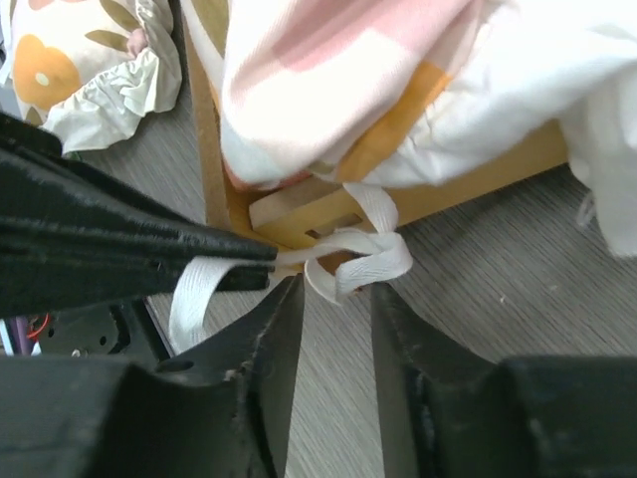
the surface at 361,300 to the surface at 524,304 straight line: 3 in
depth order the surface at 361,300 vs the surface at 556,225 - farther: the surface at 361,300
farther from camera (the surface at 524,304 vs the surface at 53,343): the surface at 53,343
